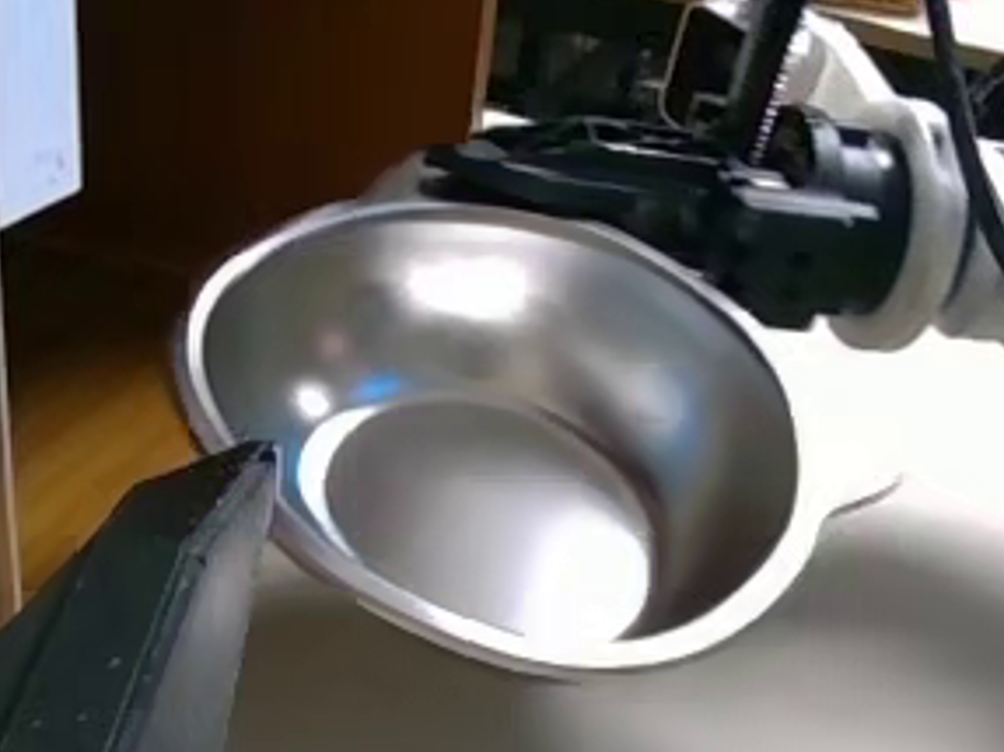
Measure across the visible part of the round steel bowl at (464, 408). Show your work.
Real size ≈ 13.8 cm
Edges: (210, 281), (795, 573)
Size in pixels = √((795 − 210)² + (573 − 281)²) = 654 px
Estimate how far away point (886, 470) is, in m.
0.467
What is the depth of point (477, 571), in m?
0.299
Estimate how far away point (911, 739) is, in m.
0.353
